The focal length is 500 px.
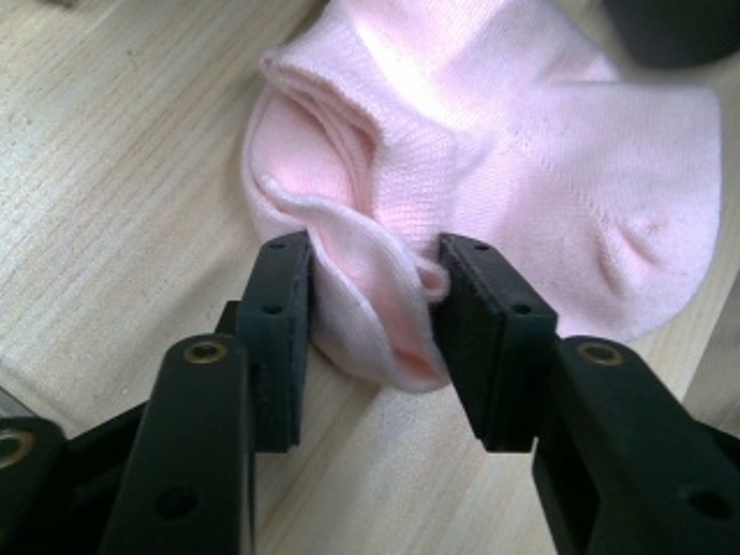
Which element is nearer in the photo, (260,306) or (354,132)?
(260,306)

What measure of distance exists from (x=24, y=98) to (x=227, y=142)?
4.2 centimetres

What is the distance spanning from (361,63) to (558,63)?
0.042 meters

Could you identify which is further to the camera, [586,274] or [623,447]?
[586,274]

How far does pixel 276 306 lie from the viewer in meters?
0.071

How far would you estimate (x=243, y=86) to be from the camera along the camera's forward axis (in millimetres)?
114

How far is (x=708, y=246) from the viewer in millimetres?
93

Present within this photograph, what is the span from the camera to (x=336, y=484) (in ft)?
0.351

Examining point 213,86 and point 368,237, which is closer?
point 368,237

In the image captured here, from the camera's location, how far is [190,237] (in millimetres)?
105

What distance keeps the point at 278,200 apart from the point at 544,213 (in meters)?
0.051

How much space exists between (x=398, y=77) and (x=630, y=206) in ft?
0.158

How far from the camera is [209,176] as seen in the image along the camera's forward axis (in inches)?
4.26

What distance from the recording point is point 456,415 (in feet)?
0.388

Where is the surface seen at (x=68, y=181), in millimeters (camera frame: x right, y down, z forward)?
(-62, -20, 99)

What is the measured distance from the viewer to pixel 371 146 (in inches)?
3.56

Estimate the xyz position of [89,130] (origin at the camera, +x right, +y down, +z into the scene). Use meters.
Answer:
(-0.059, -0.031, 0.101)

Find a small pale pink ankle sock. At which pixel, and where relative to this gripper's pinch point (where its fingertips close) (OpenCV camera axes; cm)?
(498, 174), offset (2.3, -2.3, -0.9)
